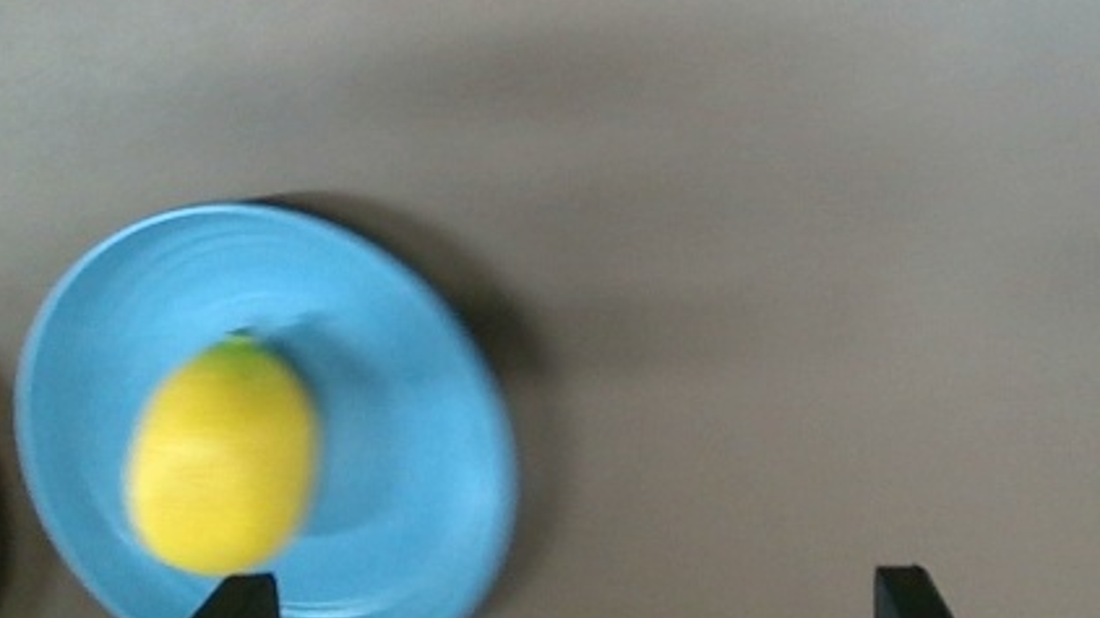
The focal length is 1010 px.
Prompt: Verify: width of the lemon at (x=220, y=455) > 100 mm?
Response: no

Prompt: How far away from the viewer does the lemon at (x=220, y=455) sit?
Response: ~34.3 cm

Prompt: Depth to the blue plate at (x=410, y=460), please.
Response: ~39.5 cm

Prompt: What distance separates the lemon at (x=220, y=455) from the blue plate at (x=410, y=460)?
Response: ~7.6 cm

